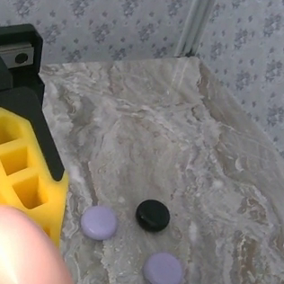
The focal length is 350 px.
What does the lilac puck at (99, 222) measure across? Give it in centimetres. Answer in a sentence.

A gripper closing on the lilac puck at (99, 222) needs an opening of about 4.9 centimetres.

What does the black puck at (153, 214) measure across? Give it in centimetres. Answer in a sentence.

A gripper closing on the black puck at (153, 214) needs an opening of about 4.9 centimetres.

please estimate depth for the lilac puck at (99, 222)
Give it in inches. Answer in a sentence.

The distance between the lens and the lilac puck at (99, 222) is 18.7 inches.

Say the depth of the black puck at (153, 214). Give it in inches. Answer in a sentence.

The black puck at (153, 214) is at a depth of 19.6 inches.

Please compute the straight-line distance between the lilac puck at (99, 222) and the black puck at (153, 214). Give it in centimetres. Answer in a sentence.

The direct distance between the lilac puck at (99, 222) and the black puck at (153, 214) works out to 7.9 centimetres.

